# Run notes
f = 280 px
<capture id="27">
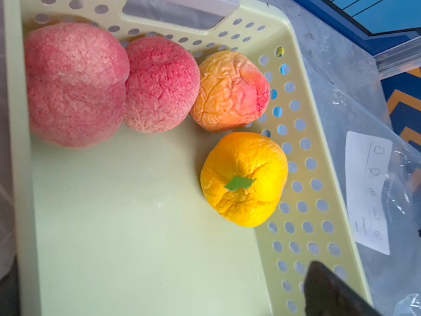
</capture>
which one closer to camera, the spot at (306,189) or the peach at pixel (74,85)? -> peach at pixel (74,85)
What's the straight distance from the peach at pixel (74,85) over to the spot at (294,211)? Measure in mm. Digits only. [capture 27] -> 196
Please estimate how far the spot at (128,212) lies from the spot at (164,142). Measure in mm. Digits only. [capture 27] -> 59
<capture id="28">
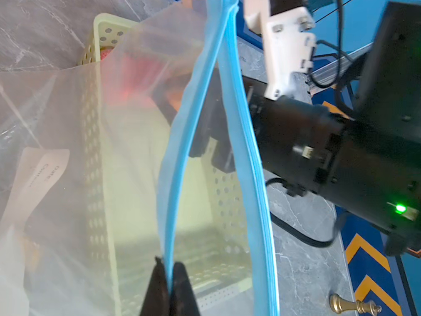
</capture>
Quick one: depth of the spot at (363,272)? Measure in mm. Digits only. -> 741
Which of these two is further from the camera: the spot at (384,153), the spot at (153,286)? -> spot at (384,153)
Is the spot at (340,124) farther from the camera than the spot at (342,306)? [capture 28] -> no
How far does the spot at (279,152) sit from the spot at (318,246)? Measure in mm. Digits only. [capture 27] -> 80
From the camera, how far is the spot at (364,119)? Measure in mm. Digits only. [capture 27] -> 517
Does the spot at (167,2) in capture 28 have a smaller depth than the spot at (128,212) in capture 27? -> no
